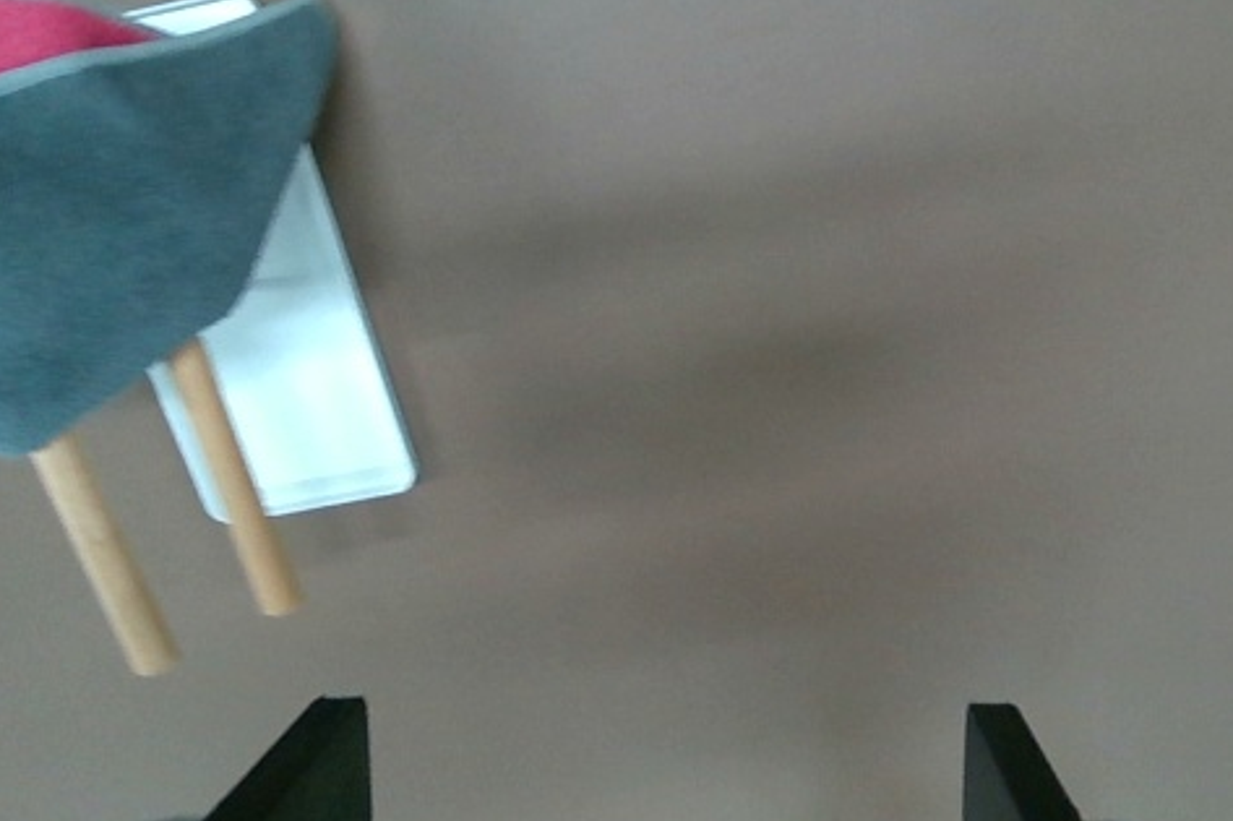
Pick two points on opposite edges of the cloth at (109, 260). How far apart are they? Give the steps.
Actual size: about 13.1 cm
Opposite edges: (107, 396), (114, 18)
Size in pixels = sqrt((114 - 107)^2 + (396 - 18)^2) = 378 px
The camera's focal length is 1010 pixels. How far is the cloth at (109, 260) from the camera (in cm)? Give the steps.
Distance = focal length * actual size / size in pixels = 1010 * 13.1 / 378 = 35.0 cm
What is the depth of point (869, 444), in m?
0.504
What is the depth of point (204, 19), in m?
0.428
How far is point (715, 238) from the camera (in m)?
0.467
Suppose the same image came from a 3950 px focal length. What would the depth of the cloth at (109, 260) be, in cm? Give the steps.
Distance = focal length * actual size / size in pixels = 3950 * 13.1 / 378 = 136.9 cm
